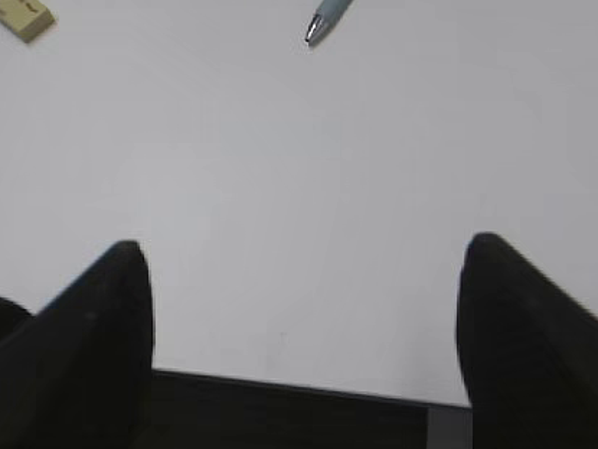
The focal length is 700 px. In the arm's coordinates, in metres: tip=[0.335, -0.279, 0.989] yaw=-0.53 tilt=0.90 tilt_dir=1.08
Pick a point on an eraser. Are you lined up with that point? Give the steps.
Eraser: at (13, 5)
Spot straight below the gripper: (327, 423)
Offset right in the picture ≈ -0.164 m
Offset up in the picture ≈ 0.215 m
Picture right, in the arm's axes = (cos(yaw), sin(yaw)) = (cos(-0.53), sin(-0.53)) = (0.863, -0.506)
Picture up, in the arm's axes = (-sin(yaw), cos(yaw)) = (0.506, 0.863)
Move = offset right * picture right + offset up * picture up = -0.164 * (0.863, -0.506) + 0.215 * (0.506, 0.863) = (-0.033, 0.269) m
Goal = tip + move = (0.335, -0.279) + (-0.033, 0.269) = (0.302, -0.010) m
Length of the move = sqrt((-0.033)^2 + 0.269^2) = 0.271 m
Lined up (within 0.02 m)? 0.271 >= 0.02, so no
